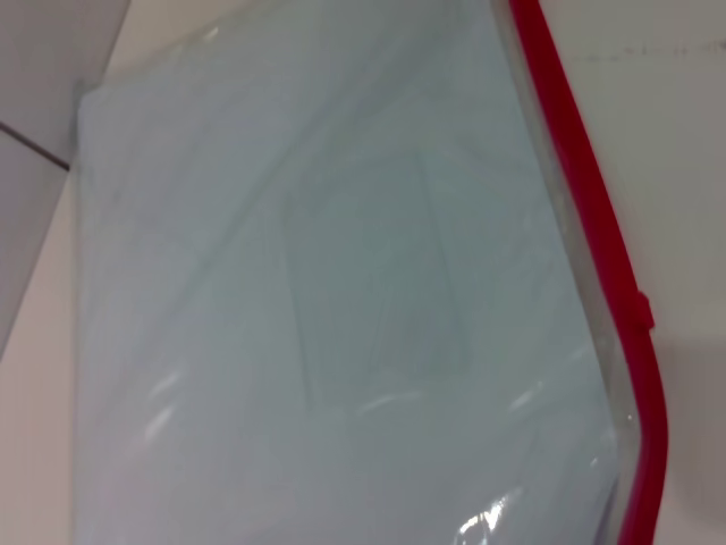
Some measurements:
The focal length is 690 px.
Range to the spot at column 137, row 107 (cm)? Format: JSON
Answer:
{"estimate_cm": 35.3}
Which of the spot at column 296, row 472 or the spot at column 505, row 508 is the shorter distance from the camera? Format: JSON
Answer:
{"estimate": "spot at column 505, row 508"}
how far away is the spot at column 77, row 203 from the camera in this shot
Use cm. Format: JSON
Answer:
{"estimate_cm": 34.9}
